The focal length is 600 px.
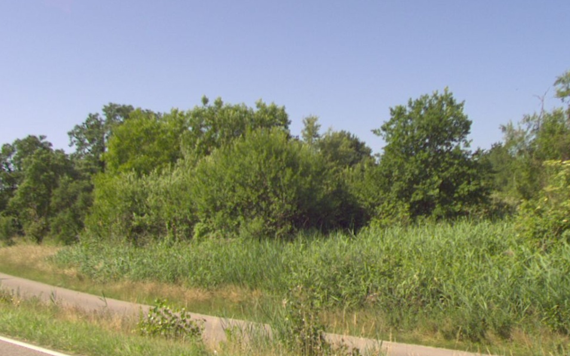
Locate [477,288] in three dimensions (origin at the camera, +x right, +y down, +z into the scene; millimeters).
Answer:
(4942, 2761, 15082)

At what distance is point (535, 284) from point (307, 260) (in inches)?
353

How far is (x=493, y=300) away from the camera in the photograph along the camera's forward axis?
14.9 metres

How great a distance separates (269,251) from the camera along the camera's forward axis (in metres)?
21.6

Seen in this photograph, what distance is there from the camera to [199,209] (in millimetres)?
28752

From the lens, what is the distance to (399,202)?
3086 cm

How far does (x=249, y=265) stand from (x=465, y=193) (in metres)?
15.1

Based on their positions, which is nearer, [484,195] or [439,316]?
[439,316]

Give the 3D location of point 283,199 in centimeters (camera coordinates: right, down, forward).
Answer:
(-5, 95, 2590)

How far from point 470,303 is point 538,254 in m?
2.11

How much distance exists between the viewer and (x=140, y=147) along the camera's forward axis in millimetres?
51228

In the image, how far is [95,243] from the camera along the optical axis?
114 ft

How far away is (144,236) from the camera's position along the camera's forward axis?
3171 cm

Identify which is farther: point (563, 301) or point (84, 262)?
point (84, 262)

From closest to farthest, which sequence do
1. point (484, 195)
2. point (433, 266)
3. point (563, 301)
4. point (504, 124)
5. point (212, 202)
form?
1. point (563, 301)
2. point (433, 266)
3. point (212, 202)
4. point (484, 195)
5. point (504, 124)

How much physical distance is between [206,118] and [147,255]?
24272 millimetres

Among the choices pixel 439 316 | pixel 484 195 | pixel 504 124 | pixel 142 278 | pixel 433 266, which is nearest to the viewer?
pixel 439 316

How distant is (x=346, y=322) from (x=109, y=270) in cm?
1564

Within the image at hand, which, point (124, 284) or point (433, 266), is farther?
point (124, 284)

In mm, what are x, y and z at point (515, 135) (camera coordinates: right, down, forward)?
(12136, -2120, 31688)

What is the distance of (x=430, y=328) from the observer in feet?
48.2

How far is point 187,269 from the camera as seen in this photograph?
22.8 metres

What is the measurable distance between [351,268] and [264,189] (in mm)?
9155
